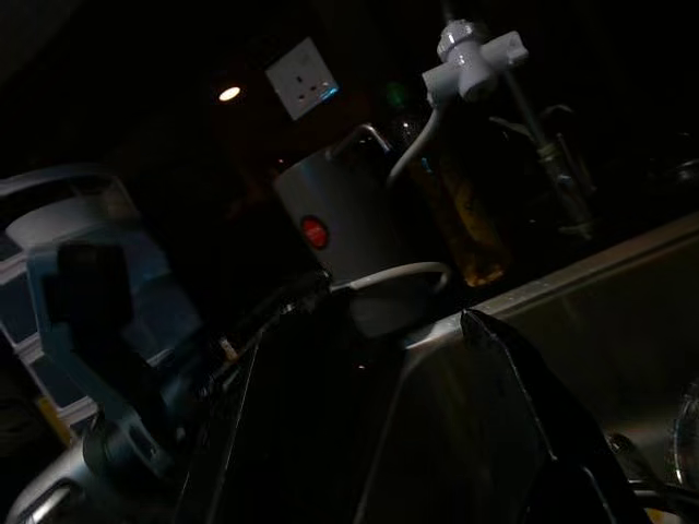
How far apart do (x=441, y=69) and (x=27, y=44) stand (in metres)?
0.61

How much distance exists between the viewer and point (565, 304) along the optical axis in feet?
1.54

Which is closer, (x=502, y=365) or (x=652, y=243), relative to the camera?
(x=502, y=365)

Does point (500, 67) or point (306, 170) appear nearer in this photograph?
point (500, 67)

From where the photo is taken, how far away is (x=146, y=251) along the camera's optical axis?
0.67 m

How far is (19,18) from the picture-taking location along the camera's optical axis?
57.8cm

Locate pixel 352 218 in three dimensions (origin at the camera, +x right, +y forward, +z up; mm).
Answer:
(5, 522, 44)

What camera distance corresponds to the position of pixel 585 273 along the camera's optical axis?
463mm

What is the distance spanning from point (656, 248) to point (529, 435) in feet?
1.52

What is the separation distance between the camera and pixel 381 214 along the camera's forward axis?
1.752 feet

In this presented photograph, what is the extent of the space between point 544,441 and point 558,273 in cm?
46.1

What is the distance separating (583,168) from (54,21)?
699mm

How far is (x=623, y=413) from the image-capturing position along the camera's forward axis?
46.5cm

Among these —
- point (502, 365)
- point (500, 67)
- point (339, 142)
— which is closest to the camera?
point (502, 365)

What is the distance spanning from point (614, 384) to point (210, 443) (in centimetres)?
50.6

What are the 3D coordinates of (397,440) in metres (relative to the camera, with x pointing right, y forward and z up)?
(0.048, 0.432, -0.180)

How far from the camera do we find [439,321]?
52.8cm

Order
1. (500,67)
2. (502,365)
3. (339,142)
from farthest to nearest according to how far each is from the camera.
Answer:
1. (339,142)
2. (500,67)
3. (502,365)

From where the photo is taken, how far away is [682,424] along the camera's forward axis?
372 millimetres

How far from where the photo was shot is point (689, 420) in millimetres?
369

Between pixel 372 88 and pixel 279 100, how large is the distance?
140 millimetres

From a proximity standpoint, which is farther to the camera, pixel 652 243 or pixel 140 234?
pixel 140 234

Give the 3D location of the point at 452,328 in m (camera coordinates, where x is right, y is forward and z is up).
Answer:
(0.120, 0.510, -0.083)
